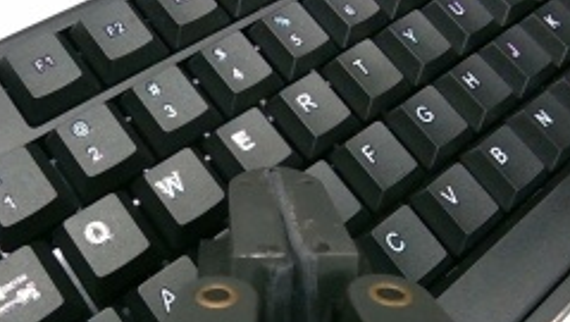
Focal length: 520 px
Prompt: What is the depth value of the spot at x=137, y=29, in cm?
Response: 12.0 cm.

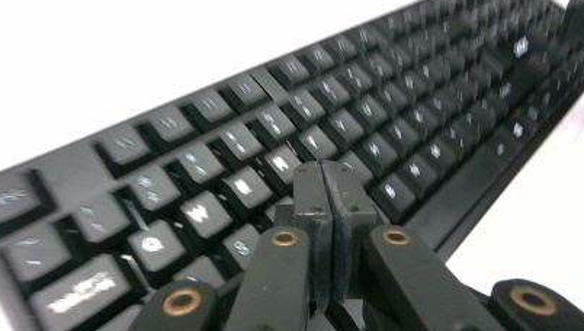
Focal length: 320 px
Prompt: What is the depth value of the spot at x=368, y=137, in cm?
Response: 15.4 cm.

